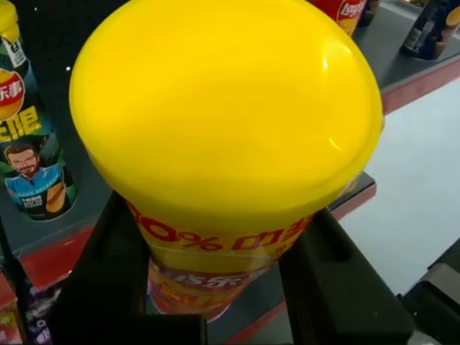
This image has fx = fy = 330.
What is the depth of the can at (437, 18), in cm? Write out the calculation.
True size: about 6.7 cm
Edge pixels: (422, 9), (456, 29)
Apparent size = sqrt((456 - 422)^2 + (29 - 9)^2) = 39 px
Distance from the camera = focal length * true size / apparent size = 330 * 6.7 / 39 = 56.7 cm
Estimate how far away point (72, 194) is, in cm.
35.5
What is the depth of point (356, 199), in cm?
92.5
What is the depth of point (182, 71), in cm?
6.6
